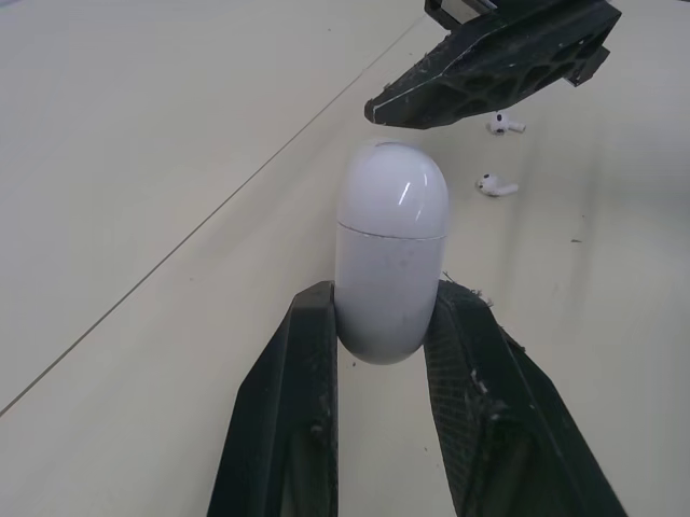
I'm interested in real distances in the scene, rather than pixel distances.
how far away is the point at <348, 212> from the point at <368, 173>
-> 8 mm.
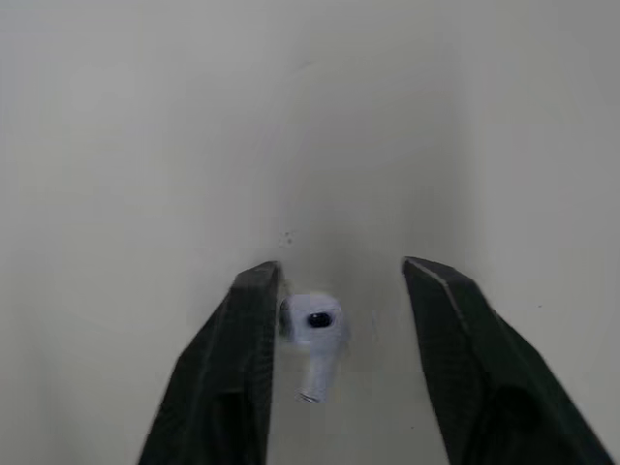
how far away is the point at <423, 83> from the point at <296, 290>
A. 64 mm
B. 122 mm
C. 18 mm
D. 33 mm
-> A.
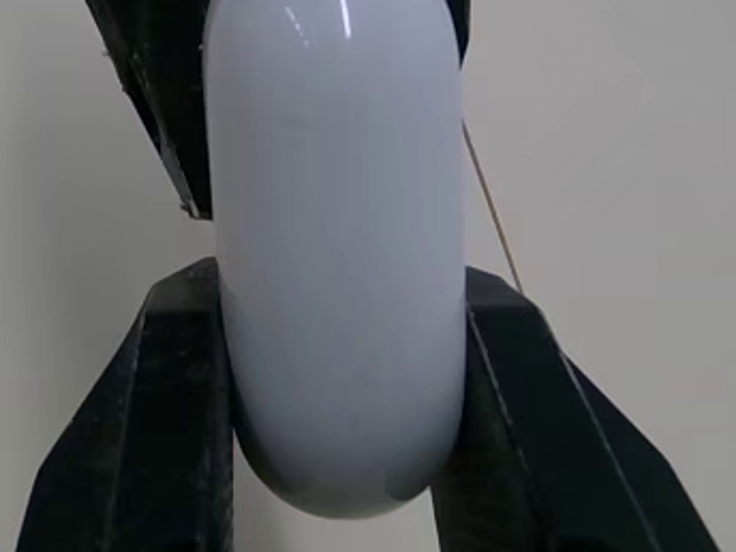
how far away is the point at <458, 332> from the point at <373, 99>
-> 22 mm.
